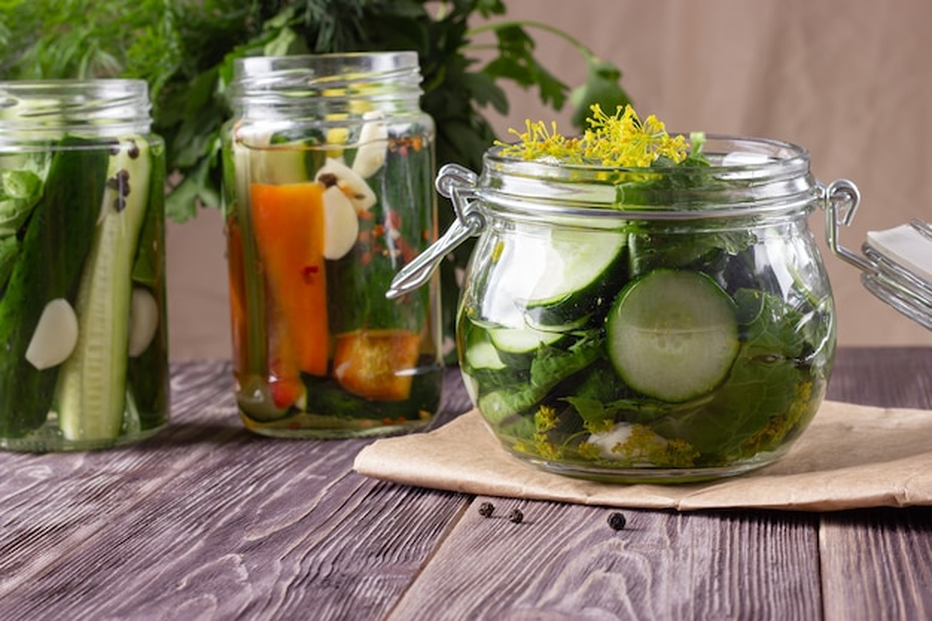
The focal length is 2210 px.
Question: How much farther from the viewer is the sliced cucumber @ (106,303) than the cucumber slice in jar @ (673,334) in cm? Round it. Return JSON.
Answer: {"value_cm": 11}

Question: i need the depth for the background jar with vegetables @ (331,246)
I need it in cm. Round it. Return JSON.
Answer: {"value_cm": 73}

Question: If I'm looking through this camera, how far away is the spot at (704,347) in cm? Round it. Return JSON.
Answer: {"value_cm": 62}

Question: How far does the carrot stick @ (294,276) lie from the point of view of this shot in cm? Round it. Return JSON.
Answer: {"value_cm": 74}

